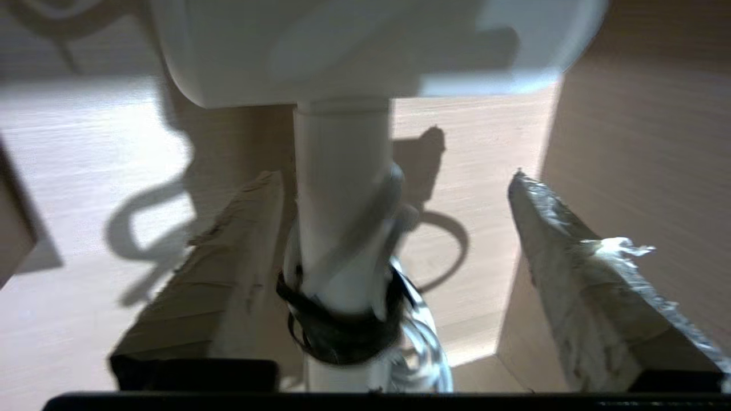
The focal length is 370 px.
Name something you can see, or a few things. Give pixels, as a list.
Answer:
- black tie (337,325)

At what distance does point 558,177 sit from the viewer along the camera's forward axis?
202mm

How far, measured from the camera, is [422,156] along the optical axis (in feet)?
0.613

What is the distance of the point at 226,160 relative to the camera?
0.163 metres

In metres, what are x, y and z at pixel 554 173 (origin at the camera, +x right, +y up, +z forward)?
(0.103, 0.020, 0.203)

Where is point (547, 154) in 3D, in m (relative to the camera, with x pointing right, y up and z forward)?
(0.099, 0.030, 0.202)

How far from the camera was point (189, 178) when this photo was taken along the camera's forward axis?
16.4 centimetres

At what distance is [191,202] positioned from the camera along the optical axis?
165 millimetres

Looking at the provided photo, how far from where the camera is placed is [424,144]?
0.185m

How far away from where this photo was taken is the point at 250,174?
0.166 m

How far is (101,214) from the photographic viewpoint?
0.510 feet
